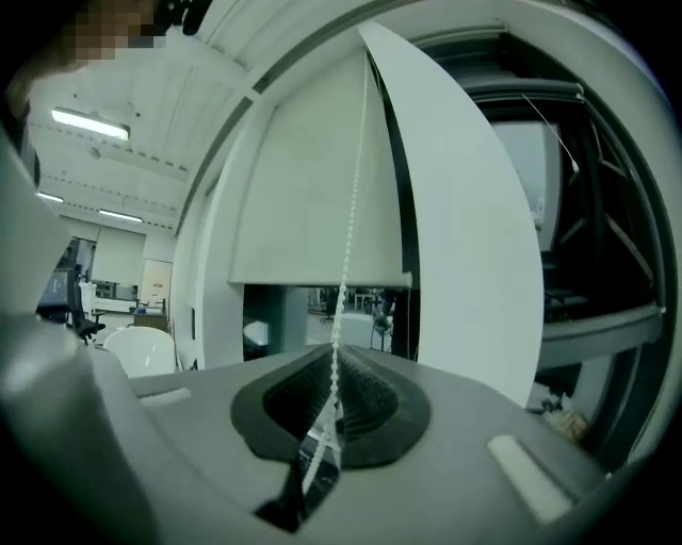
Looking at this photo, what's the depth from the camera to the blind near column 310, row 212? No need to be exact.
I'd estimate 33 centimetres.
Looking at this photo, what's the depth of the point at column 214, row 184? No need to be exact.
I'd estimate 152 centimetres.
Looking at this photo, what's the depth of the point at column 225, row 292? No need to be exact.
I'd estimate 59 centimetres.
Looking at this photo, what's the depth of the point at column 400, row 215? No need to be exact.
I'd estimate 21 centimetres.
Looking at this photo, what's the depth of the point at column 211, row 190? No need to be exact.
I'd estimate 160 centimetres.
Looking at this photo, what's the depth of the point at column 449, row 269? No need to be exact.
I'd estimate 9 centimetres.
